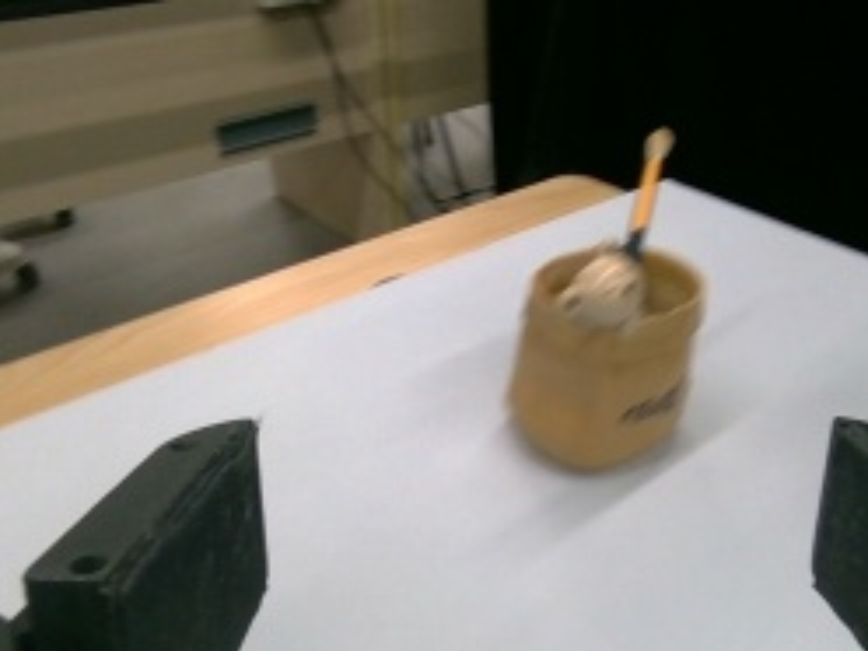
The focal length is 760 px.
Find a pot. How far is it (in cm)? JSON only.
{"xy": [603, 365], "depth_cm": 31.0}
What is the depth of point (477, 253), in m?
0.522
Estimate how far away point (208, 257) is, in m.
1.857
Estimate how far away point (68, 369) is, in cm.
44.9
